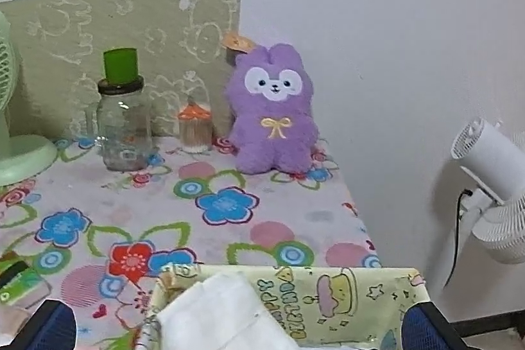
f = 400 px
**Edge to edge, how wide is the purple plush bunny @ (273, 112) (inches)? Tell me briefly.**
The purple plush bunny @ (273, 112) is approximately 5.1 in in width.

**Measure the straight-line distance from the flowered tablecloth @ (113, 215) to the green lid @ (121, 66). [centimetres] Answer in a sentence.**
The estimated distance from the green lid @ (121, 66) to the flowered tablecloth @ (113, 215) is 21.6 cm.

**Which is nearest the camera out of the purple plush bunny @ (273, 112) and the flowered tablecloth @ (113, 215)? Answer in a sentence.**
Of the purple plush bunny @ (273, 112) and the flowered tablecloth @ (113, 215), the shallower in depth is the flowered tablecloth.

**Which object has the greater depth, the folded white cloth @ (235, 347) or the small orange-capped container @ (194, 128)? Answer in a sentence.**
As for the folded white cloth @ (235, 347) and the small orange-capped container @ (194, 128), the farther away is the small orange-capped container.

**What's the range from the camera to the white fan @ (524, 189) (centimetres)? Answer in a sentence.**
From the lens, the white fan @ (524, 189) is about 57.4 cm away.

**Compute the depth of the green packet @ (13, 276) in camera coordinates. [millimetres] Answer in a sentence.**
The distance between the lens and the green packet @ (13, 276) is 362 mm.

